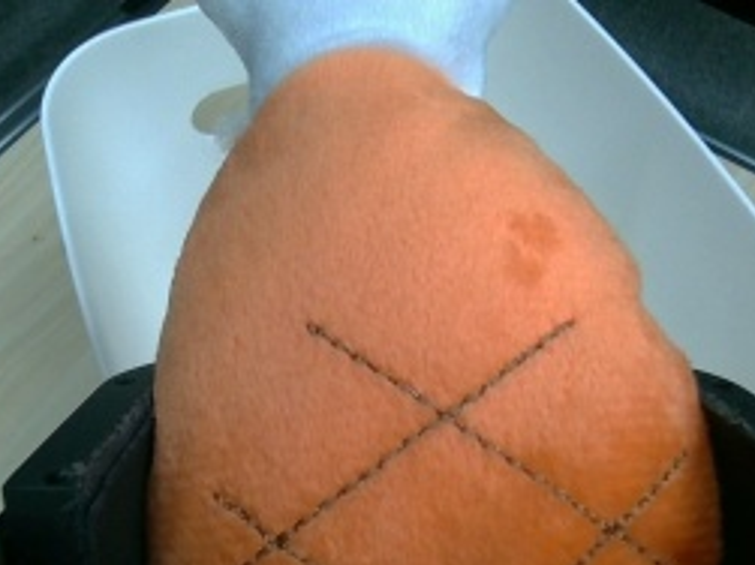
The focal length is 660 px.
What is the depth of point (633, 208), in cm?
24.2
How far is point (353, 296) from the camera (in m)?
0.070
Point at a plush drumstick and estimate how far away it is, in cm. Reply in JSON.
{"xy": [425, 452], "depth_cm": 6.8}
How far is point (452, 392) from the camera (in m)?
0.068
